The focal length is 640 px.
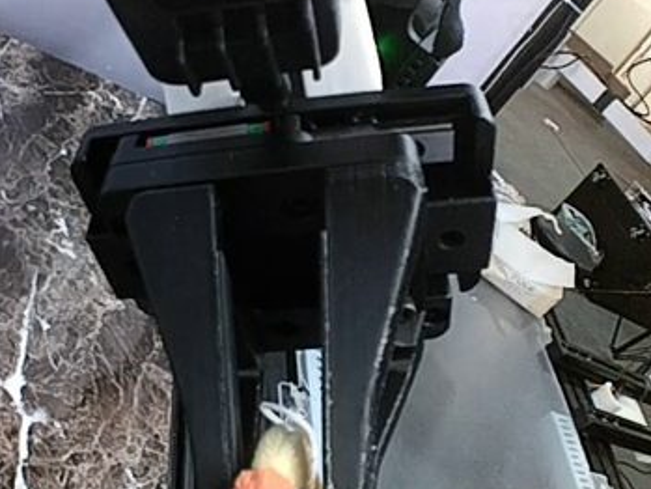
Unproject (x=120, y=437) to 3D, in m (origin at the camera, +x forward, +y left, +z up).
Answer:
(0.394, 0.133, -0.128)

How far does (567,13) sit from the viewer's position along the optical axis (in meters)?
0.72

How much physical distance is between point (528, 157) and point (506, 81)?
10.971 feet

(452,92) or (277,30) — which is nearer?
(277,30)

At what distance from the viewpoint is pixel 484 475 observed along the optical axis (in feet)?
1.94

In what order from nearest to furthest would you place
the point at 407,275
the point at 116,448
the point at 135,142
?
1. the point at 407,275
2. the point at 135,142
3. the point at 116,448

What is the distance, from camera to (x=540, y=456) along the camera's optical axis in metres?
0.67

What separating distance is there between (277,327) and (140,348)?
32.0cm

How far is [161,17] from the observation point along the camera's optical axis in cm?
9.5

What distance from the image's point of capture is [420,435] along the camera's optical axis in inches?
22.57

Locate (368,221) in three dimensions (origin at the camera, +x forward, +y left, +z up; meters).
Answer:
(0.125, -0.008, 0.005)

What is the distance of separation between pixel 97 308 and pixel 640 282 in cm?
340.5

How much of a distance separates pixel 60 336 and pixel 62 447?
0.09m

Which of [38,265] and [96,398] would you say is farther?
[38,265]

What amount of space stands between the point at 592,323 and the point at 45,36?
311.2 cm

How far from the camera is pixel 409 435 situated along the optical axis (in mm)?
567

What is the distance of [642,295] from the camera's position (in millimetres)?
3186

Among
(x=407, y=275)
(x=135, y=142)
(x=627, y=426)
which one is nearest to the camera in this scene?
(x=407, y=275)

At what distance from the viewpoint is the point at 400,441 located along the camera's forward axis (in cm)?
55.4

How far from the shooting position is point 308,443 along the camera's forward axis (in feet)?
0.37

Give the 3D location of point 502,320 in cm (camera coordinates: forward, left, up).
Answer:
(83.0, -23.7, -10.0)

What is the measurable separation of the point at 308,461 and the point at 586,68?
2.530 feet

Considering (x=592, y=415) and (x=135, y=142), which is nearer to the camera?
(x=135, y=142)
